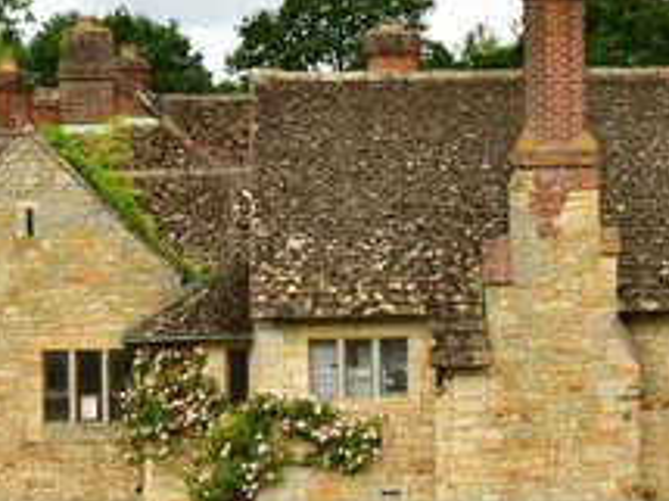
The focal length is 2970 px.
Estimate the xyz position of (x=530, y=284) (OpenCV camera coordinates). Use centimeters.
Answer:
(297, 52, 4501)

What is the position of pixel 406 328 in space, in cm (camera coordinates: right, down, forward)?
(110, 120, 4588)

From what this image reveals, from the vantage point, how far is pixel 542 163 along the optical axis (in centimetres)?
4516

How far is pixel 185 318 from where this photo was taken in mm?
46854

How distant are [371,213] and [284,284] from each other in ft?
6.94

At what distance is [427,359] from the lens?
45844 mm

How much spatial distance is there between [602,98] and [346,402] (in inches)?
286

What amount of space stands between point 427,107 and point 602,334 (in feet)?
19.5

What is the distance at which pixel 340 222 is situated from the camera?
154 feet

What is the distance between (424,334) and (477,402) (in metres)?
1.53

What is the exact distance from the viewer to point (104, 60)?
57943 millimetres

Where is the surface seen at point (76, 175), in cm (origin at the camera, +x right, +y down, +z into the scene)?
(-412, -119, 4799)

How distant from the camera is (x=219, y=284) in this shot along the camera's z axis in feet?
155

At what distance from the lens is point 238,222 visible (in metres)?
50.5

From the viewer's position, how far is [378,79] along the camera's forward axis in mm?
49570

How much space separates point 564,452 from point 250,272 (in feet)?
19.0

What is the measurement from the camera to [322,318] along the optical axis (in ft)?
149

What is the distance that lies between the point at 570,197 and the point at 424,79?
5.10 m
